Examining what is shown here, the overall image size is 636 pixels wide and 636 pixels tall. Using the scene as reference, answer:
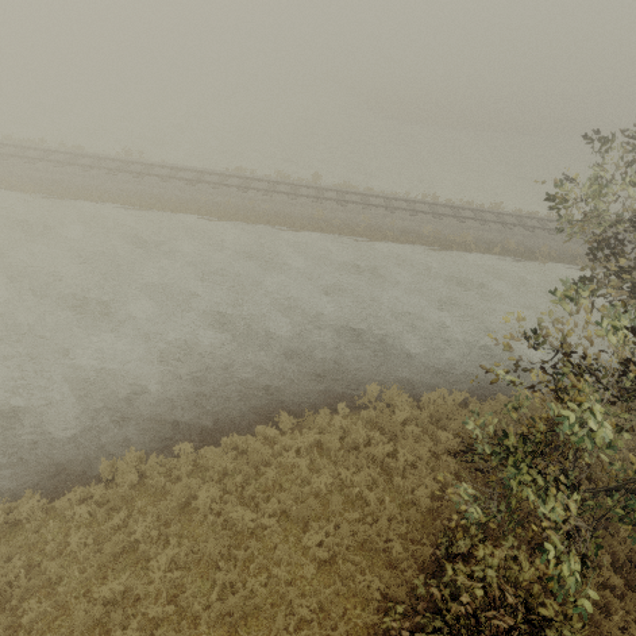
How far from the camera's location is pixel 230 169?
29563 mm

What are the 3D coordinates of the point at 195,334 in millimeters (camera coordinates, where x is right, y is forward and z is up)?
(-4249, 15616, -508)

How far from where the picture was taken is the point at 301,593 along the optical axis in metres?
9.33

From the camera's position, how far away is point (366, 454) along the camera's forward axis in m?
11.5

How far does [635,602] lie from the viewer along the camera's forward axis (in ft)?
30.6

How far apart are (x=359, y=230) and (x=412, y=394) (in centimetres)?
1139

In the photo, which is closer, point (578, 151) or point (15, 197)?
point (15, 197)

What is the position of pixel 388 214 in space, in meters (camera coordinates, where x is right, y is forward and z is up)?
(4.06, 24.19, 6.02)

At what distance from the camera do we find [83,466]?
443 inches

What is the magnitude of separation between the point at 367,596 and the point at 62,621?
570 cm

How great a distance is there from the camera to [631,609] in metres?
9.21

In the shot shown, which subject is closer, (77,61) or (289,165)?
(289,165)

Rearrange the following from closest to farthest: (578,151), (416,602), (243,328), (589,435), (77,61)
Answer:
(589,435)
(416,602)
(243,328)
(578,151)
(77,61)

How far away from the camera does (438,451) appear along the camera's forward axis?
12.2 meters

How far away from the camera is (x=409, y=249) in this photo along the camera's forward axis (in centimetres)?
2282

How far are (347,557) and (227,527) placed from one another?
2.71m

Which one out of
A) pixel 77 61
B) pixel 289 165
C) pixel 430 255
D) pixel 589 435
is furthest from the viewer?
pixel 77 61

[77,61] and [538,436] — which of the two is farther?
[77,61]

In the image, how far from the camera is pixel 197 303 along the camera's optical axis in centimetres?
1709
